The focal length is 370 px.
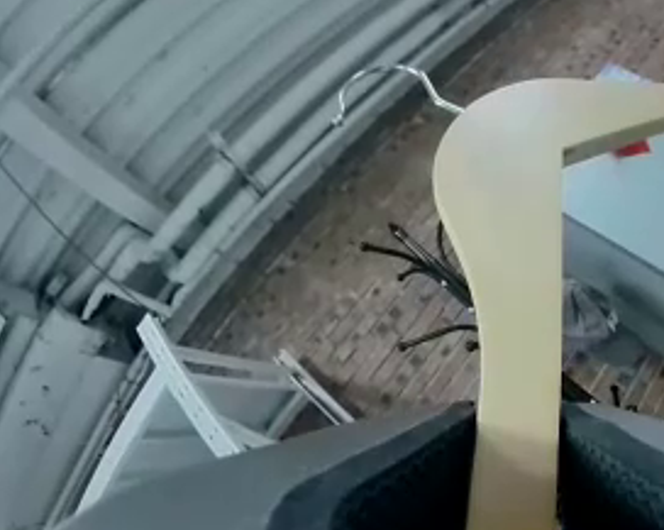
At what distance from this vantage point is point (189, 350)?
3.288ft

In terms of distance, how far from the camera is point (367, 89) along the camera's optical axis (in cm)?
157.7

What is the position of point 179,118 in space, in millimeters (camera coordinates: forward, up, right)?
(1608, 589, -680)

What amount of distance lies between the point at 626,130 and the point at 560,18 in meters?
2.269

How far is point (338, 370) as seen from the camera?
142.7cm

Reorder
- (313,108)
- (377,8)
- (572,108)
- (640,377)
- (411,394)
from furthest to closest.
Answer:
(377,8)
(313,108)
(411,394)
(640,377)
(572,108)

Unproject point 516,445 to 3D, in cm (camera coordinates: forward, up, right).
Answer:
(8.4, -4.9, 4.3)

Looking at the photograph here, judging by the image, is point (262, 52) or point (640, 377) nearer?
point (640, 377)

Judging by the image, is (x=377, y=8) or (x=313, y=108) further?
(x=377, y=8)

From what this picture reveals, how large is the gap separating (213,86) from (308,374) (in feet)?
4.090

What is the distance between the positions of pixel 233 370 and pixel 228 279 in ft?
2.341

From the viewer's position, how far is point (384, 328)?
1395 mm

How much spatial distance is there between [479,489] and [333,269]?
149.6 cm

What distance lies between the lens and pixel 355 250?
1563 millimetres

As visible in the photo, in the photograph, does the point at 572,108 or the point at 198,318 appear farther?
the point at 198,318

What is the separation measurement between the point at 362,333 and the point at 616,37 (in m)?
2.006

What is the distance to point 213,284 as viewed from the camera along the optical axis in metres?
1.835

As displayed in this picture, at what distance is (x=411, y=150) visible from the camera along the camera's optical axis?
5.327 feet

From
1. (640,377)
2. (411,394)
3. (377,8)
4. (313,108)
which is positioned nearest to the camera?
(640,377)

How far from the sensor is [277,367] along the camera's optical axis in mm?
1332

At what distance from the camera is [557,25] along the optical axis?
5.021 feet

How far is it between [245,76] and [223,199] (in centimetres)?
57.8

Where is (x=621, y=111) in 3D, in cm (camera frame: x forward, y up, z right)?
(10.2, 6.0, 10.5)
